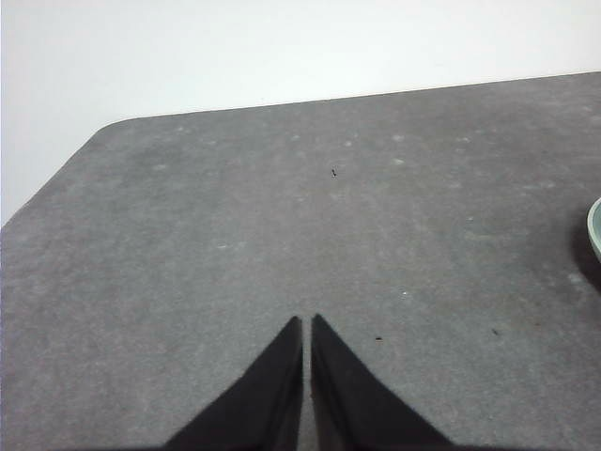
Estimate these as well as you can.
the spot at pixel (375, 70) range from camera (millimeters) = 685
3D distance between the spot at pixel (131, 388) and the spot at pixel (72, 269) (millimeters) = 153
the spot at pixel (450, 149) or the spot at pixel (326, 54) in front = spot at pixel (450, 149)
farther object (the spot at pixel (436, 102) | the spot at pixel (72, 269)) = spot at pixel (436, 102)
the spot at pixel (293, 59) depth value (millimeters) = 666
